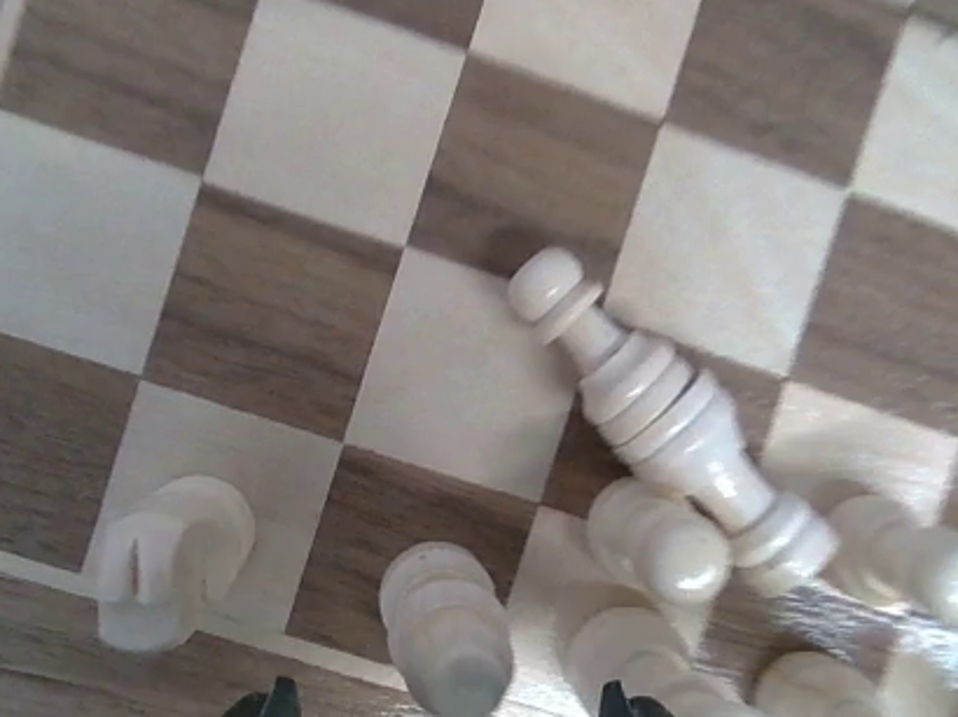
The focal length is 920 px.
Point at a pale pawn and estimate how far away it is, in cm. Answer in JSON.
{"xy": [940, 571], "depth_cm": 11.6}
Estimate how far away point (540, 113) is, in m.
0.13
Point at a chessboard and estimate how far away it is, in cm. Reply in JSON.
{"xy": [851, 117], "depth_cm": 13.8}
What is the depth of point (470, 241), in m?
0.13
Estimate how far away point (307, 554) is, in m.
0.14
